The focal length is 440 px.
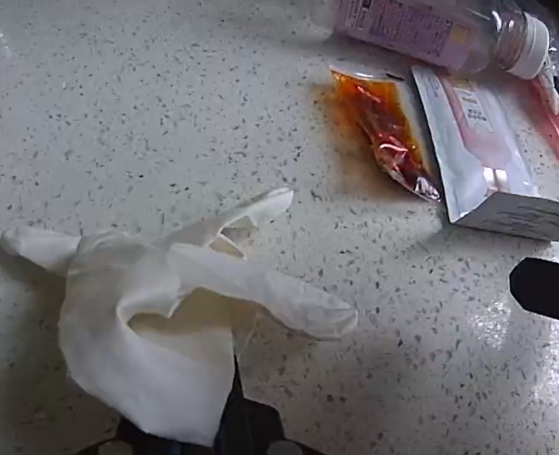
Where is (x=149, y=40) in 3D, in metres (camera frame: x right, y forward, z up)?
(-0.064, 0.205, 0.099)

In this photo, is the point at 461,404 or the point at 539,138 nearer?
the point at 461,404

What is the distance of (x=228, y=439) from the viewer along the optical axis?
78 mm

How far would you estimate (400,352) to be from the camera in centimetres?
14.4

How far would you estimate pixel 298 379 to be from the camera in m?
0.14

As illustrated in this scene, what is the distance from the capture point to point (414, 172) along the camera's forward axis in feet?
0.57

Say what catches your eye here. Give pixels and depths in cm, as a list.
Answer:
- crumpled tissue (163, 316): 8.8 cm

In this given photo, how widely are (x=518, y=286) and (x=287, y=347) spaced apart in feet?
0.26

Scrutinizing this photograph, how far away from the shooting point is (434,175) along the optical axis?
0.605 ft

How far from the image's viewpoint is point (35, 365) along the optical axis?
0.12m

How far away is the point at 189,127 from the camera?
178 millimetres

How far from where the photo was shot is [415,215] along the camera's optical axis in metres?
0.17

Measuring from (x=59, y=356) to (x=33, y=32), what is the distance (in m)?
0.19

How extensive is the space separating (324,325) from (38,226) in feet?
0.37

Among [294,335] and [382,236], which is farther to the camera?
[382,236]

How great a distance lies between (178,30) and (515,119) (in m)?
0.19

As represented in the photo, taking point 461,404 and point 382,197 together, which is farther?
point 382,197

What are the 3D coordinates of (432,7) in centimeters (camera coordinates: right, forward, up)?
(8.0, 18.5, 10.7)
